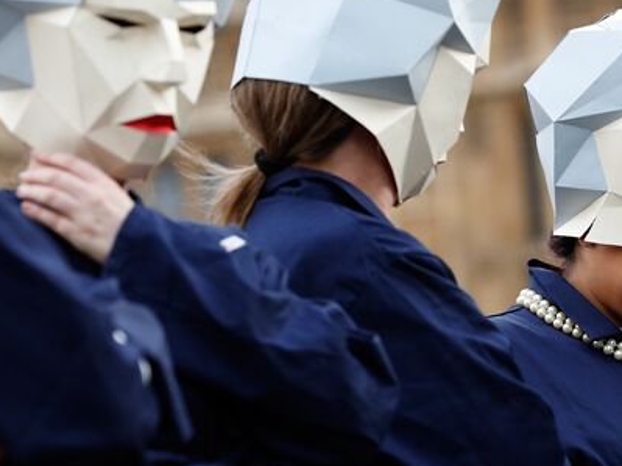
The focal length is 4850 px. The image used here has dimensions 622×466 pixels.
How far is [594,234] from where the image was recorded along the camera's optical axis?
9432 millimetres

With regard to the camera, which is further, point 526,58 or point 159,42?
point 526,58

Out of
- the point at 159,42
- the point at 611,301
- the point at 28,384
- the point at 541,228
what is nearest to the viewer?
the point at 28,384

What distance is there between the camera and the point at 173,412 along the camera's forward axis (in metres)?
6.34

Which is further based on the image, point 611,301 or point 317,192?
point 611,301

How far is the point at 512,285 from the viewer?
1593 inches

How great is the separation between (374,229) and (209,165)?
0.76 meters

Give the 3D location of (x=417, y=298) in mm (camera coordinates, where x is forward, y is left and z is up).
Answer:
(7570, -165, -102)

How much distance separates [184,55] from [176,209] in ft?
94.8

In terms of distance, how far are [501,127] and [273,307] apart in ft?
114

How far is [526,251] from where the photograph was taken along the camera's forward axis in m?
40.6

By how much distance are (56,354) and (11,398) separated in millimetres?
79

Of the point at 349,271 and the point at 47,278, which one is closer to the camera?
the point at 47,278

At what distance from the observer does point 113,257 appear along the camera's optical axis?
6697mm

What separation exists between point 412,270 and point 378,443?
704mm

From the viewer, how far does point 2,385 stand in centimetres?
589

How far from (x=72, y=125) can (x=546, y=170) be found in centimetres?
286

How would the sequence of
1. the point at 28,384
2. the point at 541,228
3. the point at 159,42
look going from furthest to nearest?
the point at 541,228 → the point at 159,42 → the point at 28,384

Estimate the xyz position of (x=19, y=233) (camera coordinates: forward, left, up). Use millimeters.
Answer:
(6010, 361, 0)

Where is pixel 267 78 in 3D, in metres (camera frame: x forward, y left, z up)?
(7.87, 0.07, 0.25)

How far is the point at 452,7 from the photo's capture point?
26.5 feet

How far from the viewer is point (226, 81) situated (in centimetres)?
3663

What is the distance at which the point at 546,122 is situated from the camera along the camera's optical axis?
9.65 meters
